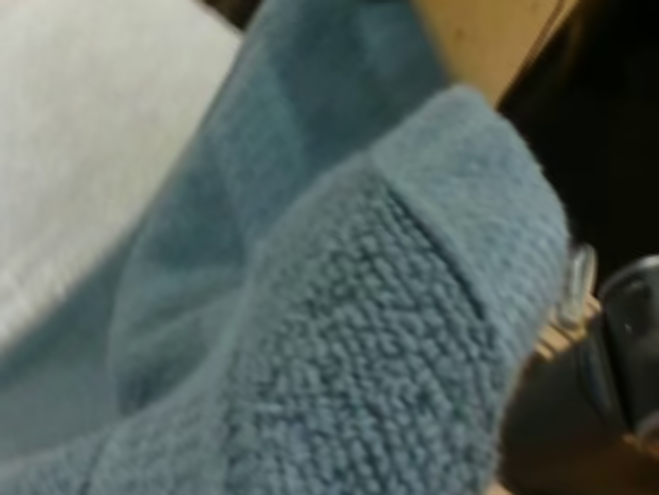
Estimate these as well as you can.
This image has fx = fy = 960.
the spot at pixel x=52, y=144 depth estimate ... 17 inches
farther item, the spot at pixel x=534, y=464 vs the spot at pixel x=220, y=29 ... the spot at pixel x=220, y=29
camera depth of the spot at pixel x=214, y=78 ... 20 inches
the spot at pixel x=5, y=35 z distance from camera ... 18 inches
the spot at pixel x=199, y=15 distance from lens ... 21 inches
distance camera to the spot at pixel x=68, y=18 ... 19 inches
